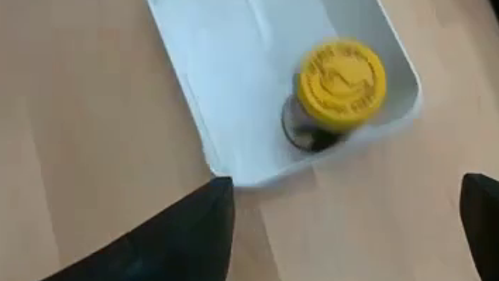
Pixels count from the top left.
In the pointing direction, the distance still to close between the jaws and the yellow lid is 142 millimetres.
